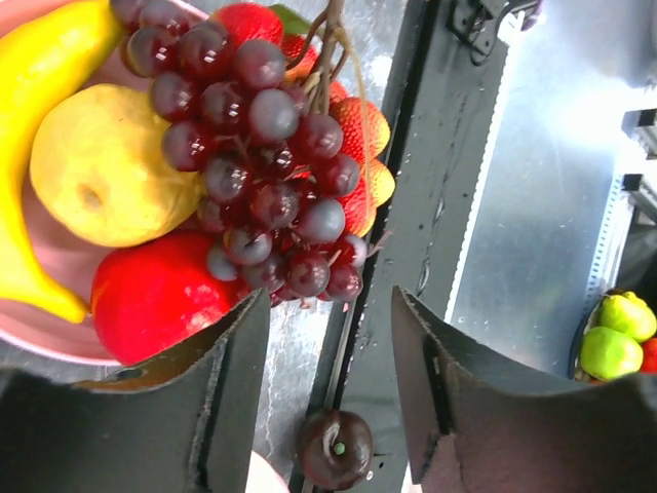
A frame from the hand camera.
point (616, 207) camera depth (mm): 673
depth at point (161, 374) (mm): 74
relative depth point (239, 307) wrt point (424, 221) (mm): -270
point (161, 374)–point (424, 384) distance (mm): 59
